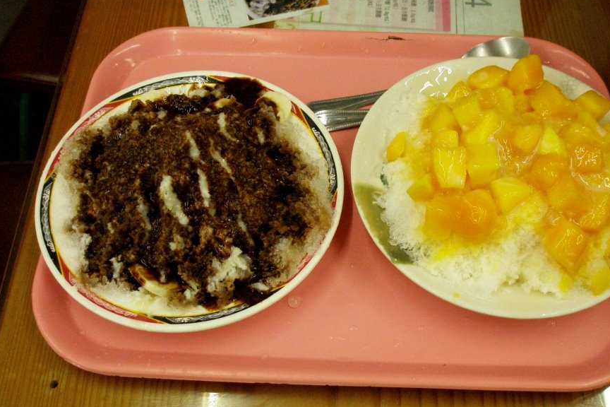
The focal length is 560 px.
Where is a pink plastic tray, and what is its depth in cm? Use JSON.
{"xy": [350, 274], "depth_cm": 40.1}
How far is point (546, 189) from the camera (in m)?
0.37
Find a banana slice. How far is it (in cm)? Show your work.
Location: (154, 282)
Endpoints: (128, 268), (177, 295)
Apparent size = √((177 - 128)² + (295 - 268)²) = 56 px
Actual size ≈ 3.5 cm
Depth = focal length × actual size / apparent size = 560 × 3.5 / 56 = 35.0 cm
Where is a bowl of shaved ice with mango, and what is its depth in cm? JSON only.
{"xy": [506, 188], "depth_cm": 36.2}
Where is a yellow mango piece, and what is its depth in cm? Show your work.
Location: (566, 244)
Endpoints: (558, 220), (576, 273)
Apparent size = √((576 - 558)² + (273 - 220)²) = 56 px
Actual size ≈ 3.5 cm
Depth = focal length × actual size / apparent size = 560 × 3.5 / 56 = 35.0 cm
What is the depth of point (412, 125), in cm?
41.1
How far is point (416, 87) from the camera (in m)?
0.43
